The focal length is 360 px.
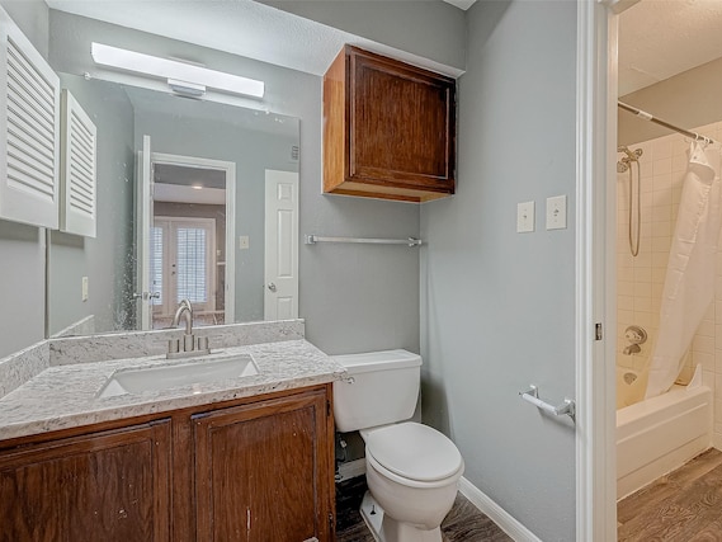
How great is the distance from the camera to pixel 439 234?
1956 mm

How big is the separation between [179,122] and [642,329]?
3016 mm

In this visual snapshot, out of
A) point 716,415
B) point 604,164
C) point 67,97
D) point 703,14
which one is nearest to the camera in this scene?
point 604,164

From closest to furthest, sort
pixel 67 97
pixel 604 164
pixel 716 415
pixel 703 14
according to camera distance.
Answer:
pixel 604 164
pixel 67 97
pixel 703 14
pixel 716 415

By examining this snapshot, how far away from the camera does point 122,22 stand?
1.50 meters

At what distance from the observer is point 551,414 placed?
133 centimetres

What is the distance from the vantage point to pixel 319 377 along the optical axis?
125 cm

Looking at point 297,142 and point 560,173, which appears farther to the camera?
point 297,142

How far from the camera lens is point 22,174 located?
109cm

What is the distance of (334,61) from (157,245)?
45.5 inches

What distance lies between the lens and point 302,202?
183 centimetres

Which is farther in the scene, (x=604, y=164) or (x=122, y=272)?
(x=122, y=272)

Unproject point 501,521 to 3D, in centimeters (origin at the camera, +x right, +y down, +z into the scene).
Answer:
(63, 110, 156)

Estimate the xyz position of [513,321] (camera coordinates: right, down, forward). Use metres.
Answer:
(0.66, 0.22, 1.51)

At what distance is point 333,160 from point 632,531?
2131 millimetres

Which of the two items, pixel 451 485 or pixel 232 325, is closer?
pixel 451 485

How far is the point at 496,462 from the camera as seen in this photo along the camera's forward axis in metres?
1.60

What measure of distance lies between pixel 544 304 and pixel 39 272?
186 cm

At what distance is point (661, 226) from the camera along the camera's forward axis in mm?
2305

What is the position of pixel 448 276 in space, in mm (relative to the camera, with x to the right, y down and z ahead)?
(472, 27, 1894)

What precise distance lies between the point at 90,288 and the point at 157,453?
0.81 meters

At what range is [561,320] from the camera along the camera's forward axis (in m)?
1.30

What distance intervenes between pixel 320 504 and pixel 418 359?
80cm
